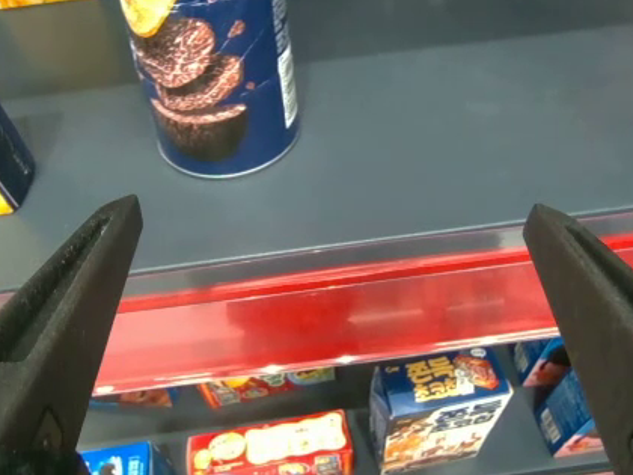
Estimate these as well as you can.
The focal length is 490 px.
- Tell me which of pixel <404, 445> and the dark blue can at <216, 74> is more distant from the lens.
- pixel <404, 445>
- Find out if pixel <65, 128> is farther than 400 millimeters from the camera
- no
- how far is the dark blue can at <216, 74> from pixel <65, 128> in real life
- Best guess: 11.2 centimeters.
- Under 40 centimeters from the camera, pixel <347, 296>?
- yes
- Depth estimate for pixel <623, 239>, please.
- I'd say 19.1 centimeters.
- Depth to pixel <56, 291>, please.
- That's 9.2 centimeters.
